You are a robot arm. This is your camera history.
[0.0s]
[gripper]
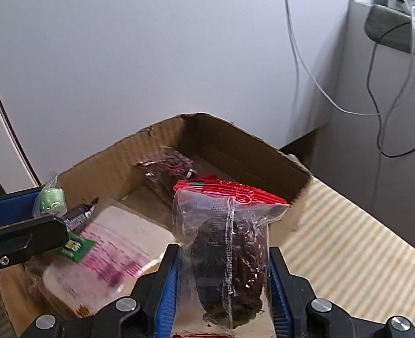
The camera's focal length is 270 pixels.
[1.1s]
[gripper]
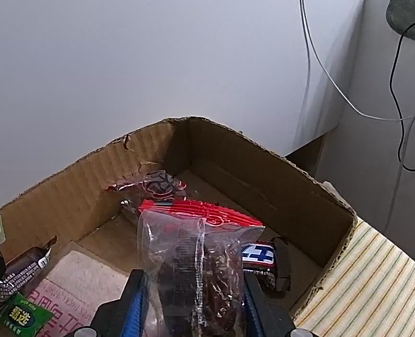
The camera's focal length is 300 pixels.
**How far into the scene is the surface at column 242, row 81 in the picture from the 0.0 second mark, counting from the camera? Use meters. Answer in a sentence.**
The distance between the lens and the surface at column 242, row 81 in the picture from the 0.0 second mark is 0.407 meters.

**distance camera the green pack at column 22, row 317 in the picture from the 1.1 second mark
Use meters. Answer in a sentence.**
The depth at the green pack at column 22, row 317 in the picture from the 1.1 second mark is 0.122 meters.

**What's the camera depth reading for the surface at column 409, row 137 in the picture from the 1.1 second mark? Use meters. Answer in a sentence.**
The image puts the surface at column 409, row 137 in the picture from the 1.1 second mark at a depth of 0.455 meters.

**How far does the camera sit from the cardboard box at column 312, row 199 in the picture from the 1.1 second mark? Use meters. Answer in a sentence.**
In camera coordinates, the cardboard box at column 312, row 199 in the picture from the 1.1 second mark has a depth of 0.189 meters.

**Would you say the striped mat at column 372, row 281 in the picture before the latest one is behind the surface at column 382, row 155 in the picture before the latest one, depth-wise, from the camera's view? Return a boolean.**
false

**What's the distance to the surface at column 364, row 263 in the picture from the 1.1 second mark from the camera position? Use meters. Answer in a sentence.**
The z-distance from the camera to the surface at column 364, row 263 in the picture from the 1.1 second mark is 0.206 meters.

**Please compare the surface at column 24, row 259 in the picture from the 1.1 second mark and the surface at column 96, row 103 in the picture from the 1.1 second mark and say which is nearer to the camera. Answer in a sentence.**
Out of the surface at column 24, row 259 in the picture from the 1.1 second mark and the surface at column 96, row 103 in the picture from the 1.1 second mark, closest to the camera is the surface at column 24, row 259 in the picture from the 1.1 second mark.

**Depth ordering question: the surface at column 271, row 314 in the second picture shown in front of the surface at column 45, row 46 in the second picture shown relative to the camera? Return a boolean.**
true

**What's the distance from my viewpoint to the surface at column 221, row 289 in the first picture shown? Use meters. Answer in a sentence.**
The image puts the surface at column 221, row 289 in the first picture shown at a depth of 0.091 meters.

